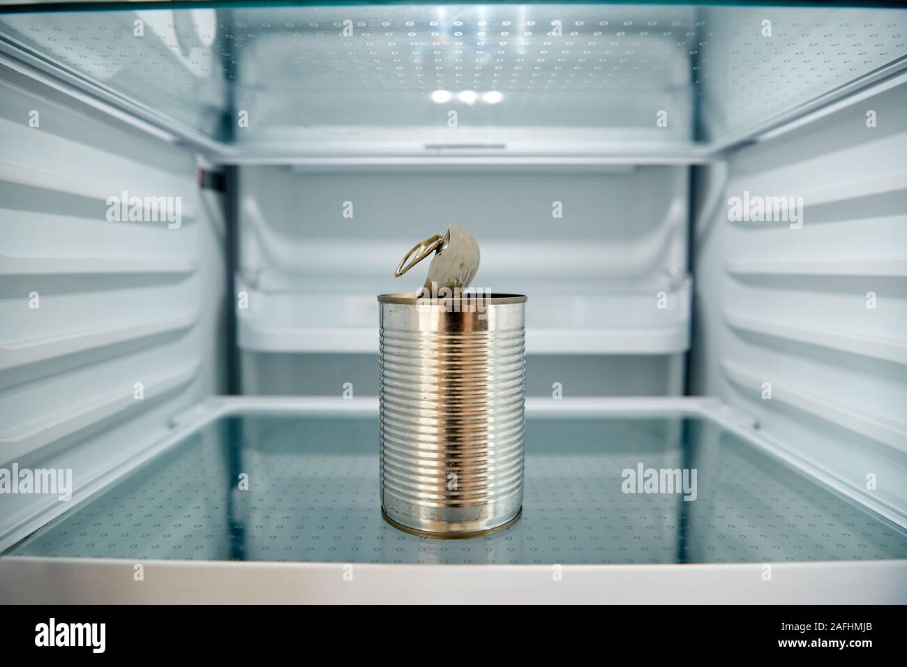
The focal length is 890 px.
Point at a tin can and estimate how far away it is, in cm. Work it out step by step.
Location: (453, 413)
Edge pixels: (451, 536), (453, 298)
Span in the image = sqrt((453 - 451)^2 + (536 - 298)^2) = 238 px
True span ≈ 12.1 cm
Depth = focal length * true span / span in the image = 890 * 12.1 / 238 = 45.2 cm
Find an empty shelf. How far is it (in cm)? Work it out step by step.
Location: (545, 321)
Edge pixels: (241, 325), (686, 317)
Span in the image = sqrt((686 - 241)^2 + (325 - 317)^2) = 445 px
True span ≈ 36.6 cm
Depth = focal length * true span / span in the image = 890 * 36.6 / 445 = 73.2 cm
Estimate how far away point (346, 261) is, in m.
0.776
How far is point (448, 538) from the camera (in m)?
0.460
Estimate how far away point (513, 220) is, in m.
0.773
